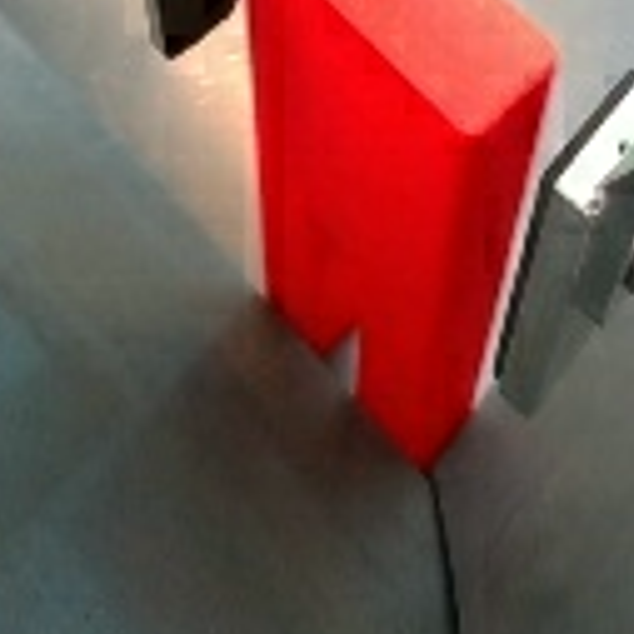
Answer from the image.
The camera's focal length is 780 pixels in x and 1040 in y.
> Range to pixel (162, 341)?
Depth: 17.4 centimeters.
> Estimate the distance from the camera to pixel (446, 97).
It's roughly 13.1 centimeters from the lens.
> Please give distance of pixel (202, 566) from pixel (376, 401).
Just about 7.4 centimeters.
